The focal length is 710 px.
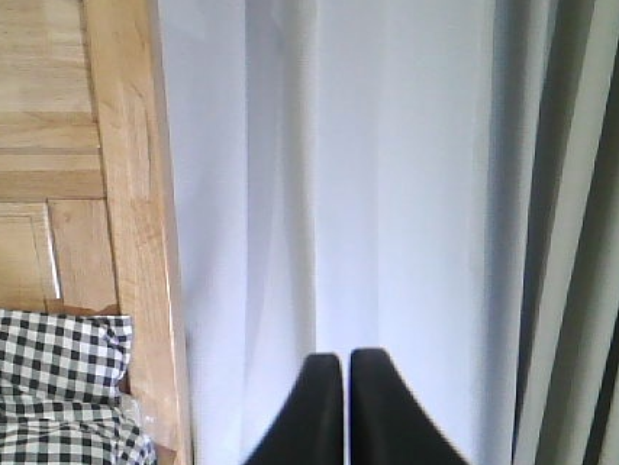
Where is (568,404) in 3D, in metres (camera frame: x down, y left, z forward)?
(0.284, -0.427, 1.175)

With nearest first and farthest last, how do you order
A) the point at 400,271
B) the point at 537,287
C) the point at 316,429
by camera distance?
the point at 316,429, the point at 400,271, the point at 537,287

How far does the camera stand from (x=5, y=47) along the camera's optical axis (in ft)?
2.466

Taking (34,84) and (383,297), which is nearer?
(34,84)

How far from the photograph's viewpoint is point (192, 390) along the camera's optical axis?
975 millimetres

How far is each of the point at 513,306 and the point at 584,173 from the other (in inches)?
8.69

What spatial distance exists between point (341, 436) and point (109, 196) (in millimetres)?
740

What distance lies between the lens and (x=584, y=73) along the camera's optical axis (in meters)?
0.935

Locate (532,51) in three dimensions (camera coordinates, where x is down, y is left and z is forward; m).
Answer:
(-0.235, -0.289, 0.918)

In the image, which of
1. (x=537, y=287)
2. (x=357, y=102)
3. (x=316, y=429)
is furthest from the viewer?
(x=537, y=287)

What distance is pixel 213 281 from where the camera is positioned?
0.958 meters

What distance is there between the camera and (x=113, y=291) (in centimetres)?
85.1

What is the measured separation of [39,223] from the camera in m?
0.821

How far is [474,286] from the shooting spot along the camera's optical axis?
94.3 cm

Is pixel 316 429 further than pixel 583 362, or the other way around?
pixel 583 362

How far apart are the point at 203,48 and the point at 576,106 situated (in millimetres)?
495

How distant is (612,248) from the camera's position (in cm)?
104.4

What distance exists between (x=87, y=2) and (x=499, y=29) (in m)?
0.496

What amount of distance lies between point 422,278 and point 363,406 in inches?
33.86

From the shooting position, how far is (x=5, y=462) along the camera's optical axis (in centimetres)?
68.9

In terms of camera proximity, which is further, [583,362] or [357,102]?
[583,362]

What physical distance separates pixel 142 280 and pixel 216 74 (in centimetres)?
26.7

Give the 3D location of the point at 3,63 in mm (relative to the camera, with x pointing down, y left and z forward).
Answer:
(-175, 314, 757)
